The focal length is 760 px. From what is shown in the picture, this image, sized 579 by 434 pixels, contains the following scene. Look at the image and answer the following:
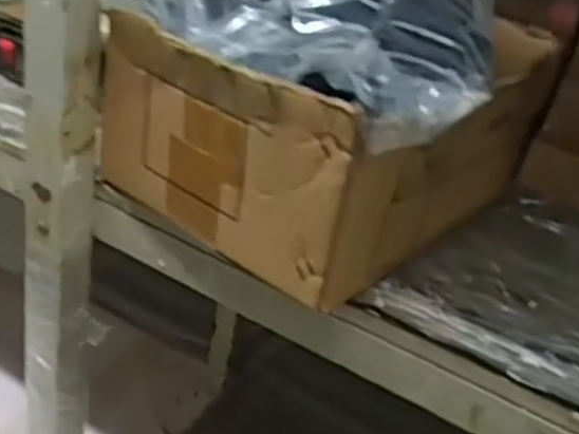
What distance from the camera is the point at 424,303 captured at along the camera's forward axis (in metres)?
0.558

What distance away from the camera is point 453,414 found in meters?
0.542

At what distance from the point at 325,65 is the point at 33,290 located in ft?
1.159

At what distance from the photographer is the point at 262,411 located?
40.61 inches

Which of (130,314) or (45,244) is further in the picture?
(130,314)

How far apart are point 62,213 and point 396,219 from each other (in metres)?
0.277

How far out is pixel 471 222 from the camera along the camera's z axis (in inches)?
27.37

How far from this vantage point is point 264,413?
103.0cm

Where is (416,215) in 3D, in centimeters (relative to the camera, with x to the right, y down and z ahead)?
(9.5, -0.1, 56.5)

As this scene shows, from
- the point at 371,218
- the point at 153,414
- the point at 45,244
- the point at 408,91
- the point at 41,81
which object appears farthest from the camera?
the point at 153,414

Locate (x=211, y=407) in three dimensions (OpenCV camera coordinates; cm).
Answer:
(-10.8, 26.5, 104.9)

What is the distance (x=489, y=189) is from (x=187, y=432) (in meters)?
0.559

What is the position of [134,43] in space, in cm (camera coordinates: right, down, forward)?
(-11.1, -12.4, 54.1)

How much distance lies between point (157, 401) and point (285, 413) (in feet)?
0.569

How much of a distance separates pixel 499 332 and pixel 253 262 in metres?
0.184

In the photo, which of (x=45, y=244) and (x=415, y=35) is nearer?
(x=415, y=35)

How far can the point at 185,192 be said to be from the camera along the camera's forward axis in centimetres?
56.0

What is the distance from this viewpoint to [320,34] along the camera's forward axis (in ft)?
1.534

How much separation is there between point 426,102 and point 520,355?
19.5 centimetres

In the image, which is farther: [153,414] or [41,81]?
[153,414]

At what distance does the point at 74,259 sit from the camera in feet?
2.143

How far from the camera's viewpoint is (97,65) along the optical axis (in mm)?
583

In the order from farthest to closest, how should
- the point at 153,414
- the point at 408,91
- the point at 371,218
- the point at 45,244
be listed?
the point at 153,414
the point at 45,244
the point at 371,218
the point at 408,91
